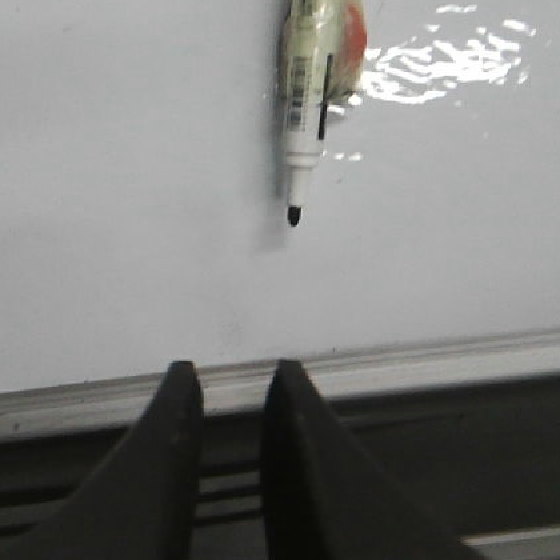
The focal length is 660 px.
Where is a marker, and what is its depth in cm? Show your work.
Location: (318, 11)
Endpoints: (282, 74), (331, 78)
Span in pixels = sqrt((331 - 282)^2 + (78 - 74)^2) = 49 px
Actual span: about 1.6 cm
Distance from the camera = focal length * actual span / span in pixels = 660 * 1.6 / 49 = 21.6 cm
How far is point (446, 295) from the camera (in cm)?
25.4
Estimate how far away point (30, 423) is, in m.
0.26
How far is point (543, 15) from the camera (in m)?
0.23
